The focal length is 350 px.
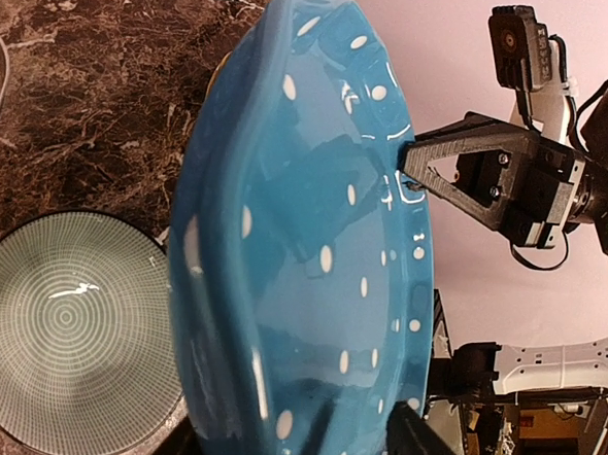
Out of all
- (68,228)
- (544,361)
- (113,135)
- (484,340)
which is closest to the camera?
(68,228)

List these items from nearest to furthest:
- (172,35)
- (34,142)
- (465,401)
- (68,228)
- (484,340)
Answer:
1. (68,228)
2. (34,142)
3. (172,35)
4. (465,401)
5. (484,340)

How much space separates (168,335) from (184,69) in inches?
9.13

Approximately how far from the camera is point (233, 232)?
56mm

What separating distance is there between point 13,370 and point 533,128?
0.313 m

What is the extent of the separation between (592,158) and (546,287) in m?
0.484

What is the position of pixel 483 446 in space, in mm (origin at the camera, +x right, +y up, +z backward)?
(1702, -2027, -2572)

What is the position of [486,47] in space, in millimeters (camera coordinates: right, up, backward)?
(307, 300, -486)

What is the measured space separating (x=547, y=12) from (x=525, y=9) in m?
0.423

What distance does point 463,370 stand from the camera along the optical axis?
17.77 inches

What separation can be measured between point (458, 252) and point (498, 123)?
522 millimetres

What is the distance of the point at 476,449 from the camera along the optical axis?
1.904 m

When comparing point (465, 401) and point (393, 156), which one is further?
point (465, 401)

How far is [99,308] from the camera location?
0.500 feet

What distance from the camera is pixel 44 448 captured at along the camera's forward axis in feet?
0.323

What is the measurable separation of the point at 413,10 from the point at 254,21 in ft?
1.087

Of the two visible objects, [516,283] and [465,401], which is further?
[516,283]

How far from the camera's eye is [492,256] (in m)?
0.627

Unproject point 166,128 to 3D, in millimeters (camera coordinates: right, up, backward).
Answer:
(-109, 79, -259)

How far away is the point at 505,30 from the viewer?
0.565 feet

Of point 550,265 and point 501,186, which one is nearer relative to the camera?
point 501,186

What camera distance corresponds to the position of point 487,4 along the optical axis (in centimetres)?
45.4

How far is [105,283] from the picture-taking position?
14.9cm
